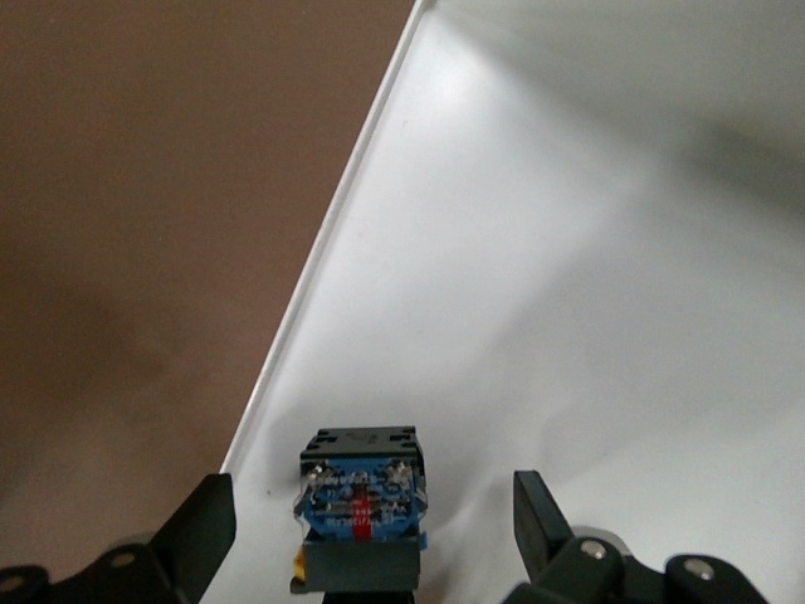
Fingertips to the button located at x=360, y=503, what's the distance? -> 2.3 cm.
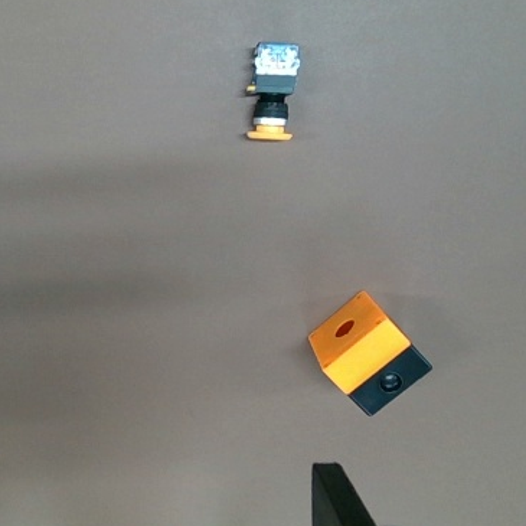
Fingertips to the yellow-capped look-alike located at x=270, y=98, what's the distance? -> 37.3 cm.
